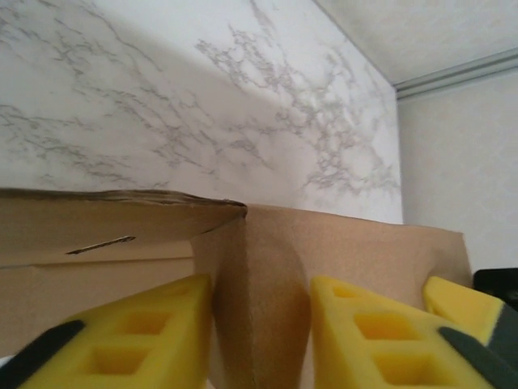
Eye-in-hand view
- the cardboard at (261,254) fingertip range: 0.02 m
